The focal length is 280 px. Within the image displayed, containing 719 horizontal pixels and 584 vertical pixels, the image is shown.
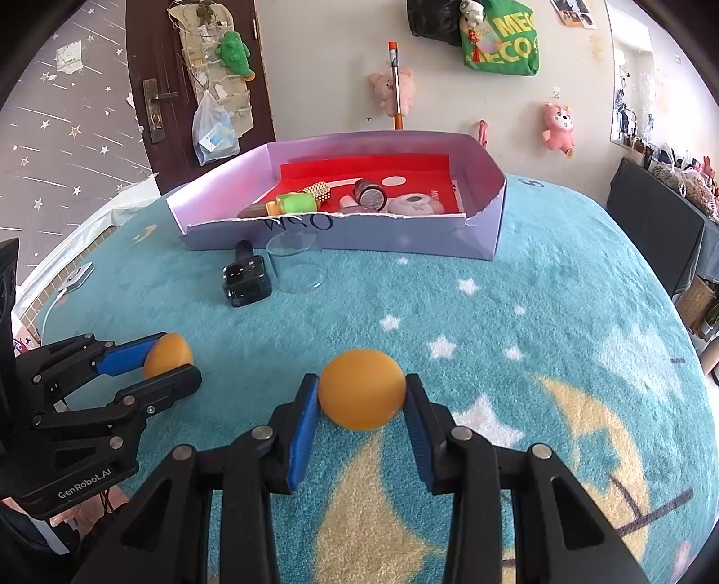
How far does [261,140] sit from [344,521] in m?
1.49

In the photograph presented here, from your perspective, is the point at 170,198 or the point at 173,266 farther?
the point at 173,266

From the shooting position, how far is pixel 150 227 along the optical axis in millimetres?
366

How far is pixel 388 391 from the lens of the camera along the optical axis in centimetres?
10.6

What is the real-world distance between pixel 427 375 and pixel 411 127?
49.79 inches

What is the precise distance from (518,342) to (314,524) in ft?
0.46

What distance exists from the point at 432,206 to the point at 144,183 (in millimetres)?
853

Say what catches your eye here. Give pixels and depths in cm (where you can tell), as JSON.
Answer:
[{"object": "black square bottle", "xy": [246, 280], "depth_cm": 17.6}, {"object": "lilac box", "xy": [382, 234], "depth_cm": 19.7}, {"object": "clear cup", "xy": [296, 265]}, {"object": "white charger", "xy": [76, 276]}]

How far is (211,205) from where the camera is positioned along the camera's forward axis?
0.28m

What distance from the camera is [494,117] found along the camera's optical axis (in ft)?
2.86

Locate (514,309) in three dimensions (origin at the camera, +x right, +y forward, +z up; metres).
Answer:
(0.099, 0.158, 0.001)

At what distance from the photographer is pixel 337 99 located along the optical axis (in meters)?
1.02

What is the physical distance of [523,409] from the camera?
0.11 meters

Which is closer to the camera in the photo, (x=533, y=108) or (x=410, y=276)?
(x=410, y=276)

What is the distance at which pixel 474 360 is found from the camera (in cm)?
13.6

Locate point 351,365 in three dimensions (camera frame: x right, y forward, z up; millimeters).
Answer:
(-4, 113, -22)

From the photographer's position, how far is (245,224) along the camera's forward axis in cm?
20.7
